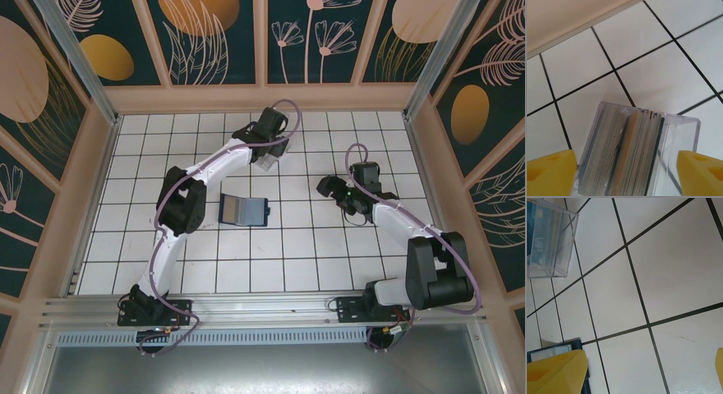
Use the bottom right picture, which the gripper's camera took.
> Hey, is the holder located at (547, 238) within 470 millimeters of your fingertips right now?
yes
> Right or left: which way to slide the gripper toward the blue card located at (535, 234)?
left
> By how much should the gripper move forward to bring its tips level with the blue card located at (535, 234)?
17.7 centimeters
